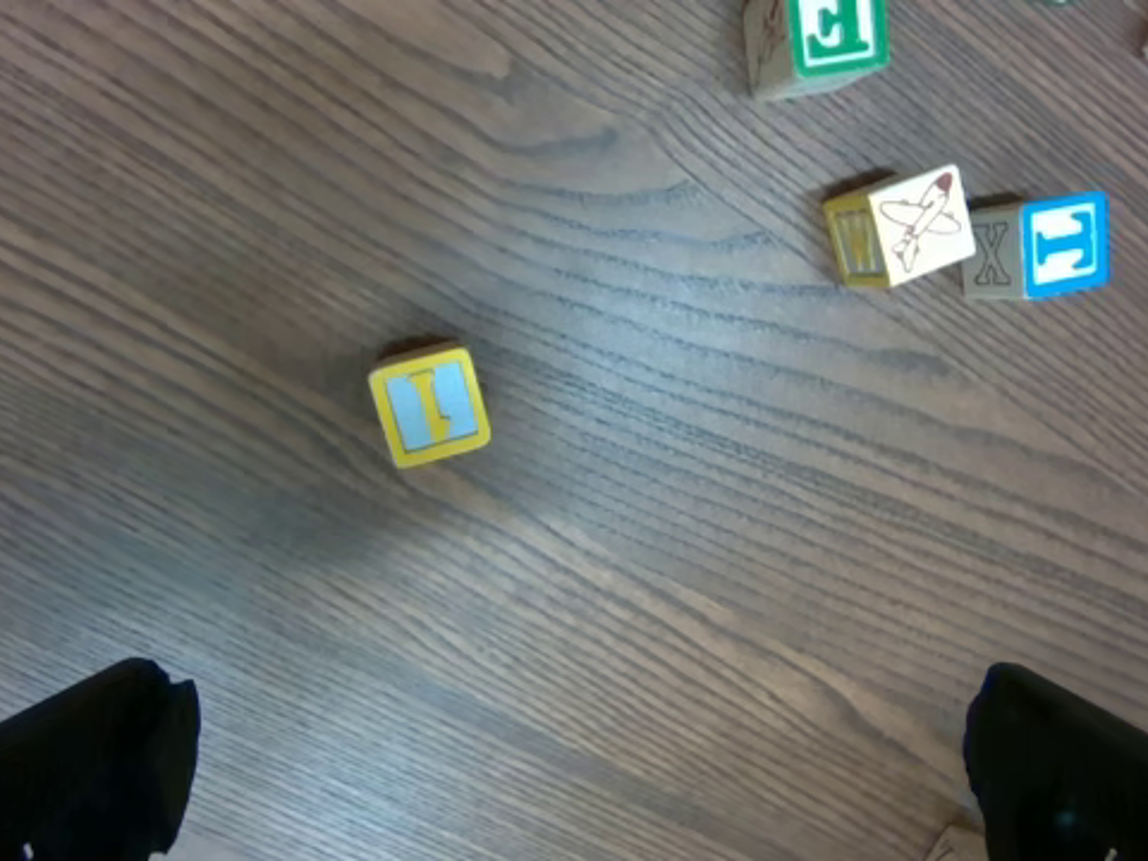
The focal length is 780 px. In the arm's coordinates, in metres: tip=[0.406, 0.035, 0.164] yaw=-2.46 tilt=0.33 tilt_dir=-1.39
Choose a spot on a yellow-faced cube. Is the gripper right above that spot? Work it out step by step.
Yellow-faced cube: pixel (424, 386)
Where the gripper would land: (469, 449)
Offset right in the image: about -0.014 m
Offset up in the image: about 0.026 m
Image right, in the arm's axes = (cos(yaw), sin(yaw)) = (cos(-2.46), sin(-2.46)) = (-0.777, -0.630)
Image up, in the arm's axes = (-sin(yaw), cos(yaw)) = (0.630, -0.777)
Move = offset right * image right + offset up * image up = -0.014 * (-0.777, -0.630) + 0.026 * (0.630, -0.777) = (0.027, -0.011) m
Target = tip + move = (0.406, 0.035) + (0.027, -0.011) = (0.433, 0.024) m
Distance to move = sqrt(0.027^2 + (-0.011)^2) = 0.029 m
Lined up (within 0.02 m)? 0.029 >= 0.02, so no
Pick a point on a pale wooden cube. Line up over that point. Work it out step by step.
Pale wooden cube: pixel (819, 39)
Where the gripper would land: (469, 449)
Offset right in the image: about 0.099 m
Offset up in the image: about 0.126 m
Image right, in the arm's axes = (cos(yaw), sin(yaw)) = (cos(-2.46), sin(-2.46)) = (-0.777, -0.630)
Image up, in the arm's axes = (-sin(yaw), cos(yaw)) = (0.630, -0.777)
Move = offset right * image right + offset up * image up = 0.099 * (-0.777, -0.630) + 0.126 * (0.630, -0.777) = (0.002, -0.160) m
Target = tip + move = (0.406, 0.035) + (0.002, -0.160) = (0.408, -0.125) m
Distance to move = sqrt(0.002^2 + (-0.160)^2) = 0.160 m
Lined up before moving (within 0.02 m)? 0.160 >= 0.02, so no
